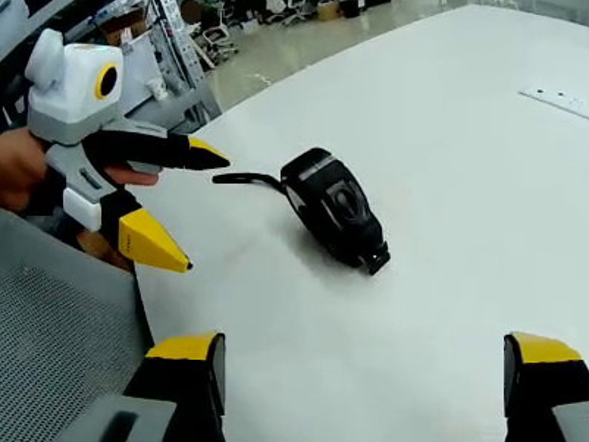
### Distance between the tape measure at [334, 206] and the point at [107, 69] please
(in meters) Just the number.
0.204

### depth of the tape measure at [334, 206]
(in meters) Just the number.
0.235

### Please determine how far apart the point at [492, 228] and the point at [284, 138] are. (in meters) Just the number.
0.313

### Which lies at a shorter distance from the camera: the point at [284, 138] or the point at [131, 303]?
point at [131, 303]

